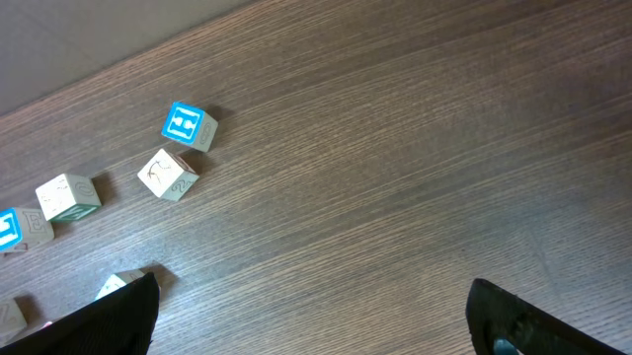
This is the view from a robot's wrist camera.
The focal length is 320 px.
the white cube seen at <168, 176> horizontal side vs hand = left
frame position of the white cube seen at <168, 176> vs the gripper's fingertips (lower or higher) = higher
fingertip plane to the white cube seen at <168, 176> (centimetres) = 16
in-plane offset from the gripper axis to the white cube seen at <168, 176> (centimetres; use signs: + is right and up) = (-12, -4)
